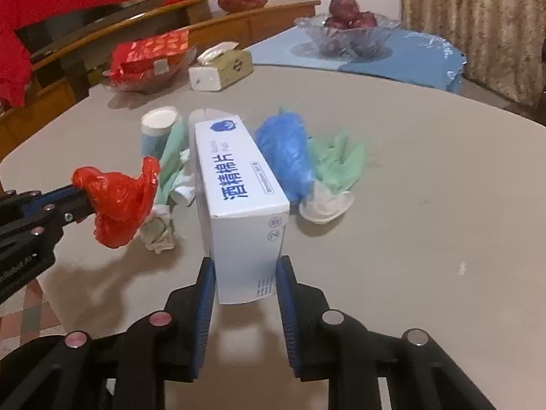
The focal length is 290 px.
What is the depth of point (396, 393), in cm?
5.5
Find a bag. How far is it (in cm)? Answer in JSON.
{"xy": [118, 200], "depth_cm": 16.3}
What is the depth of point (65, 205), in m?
0.148
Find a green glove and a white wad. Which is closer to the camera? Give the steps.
Green glove: at (338, 158), depth ≈ 30.2 cm
White wad: at (325, 204), depth ≈ 23.7 cm
Compare the depths: 23.7 < 30.2
Answer: white wad
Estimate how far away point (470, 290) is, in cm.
16.6
